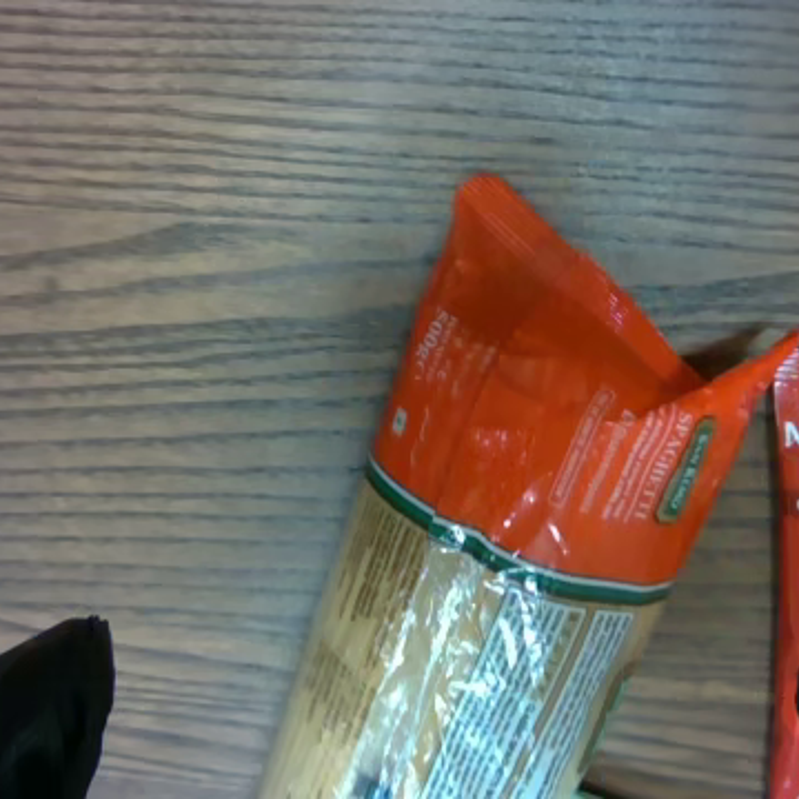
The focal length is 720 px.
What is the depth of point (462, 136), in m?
0.173
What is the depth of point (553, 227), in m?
0.177
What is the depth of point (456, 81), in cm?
17.0
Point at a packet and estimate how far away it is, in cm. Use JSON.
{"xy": [555, 447], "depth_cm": 14.8}
